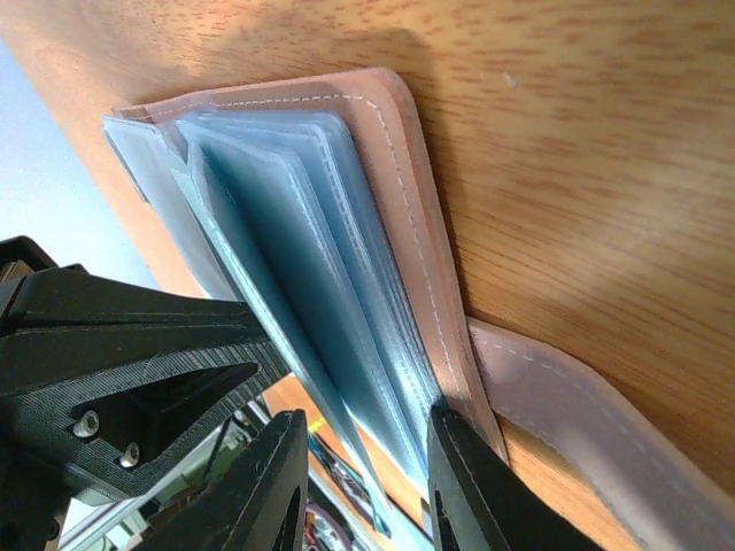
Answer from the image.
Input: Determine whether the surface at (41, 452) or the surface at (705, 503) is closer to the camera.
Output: surface at (705, 503)
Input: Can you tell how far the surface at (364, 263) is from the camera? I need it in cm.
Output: 7.4
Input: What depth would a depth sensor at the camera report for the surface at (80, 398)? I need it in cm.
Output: 11.4
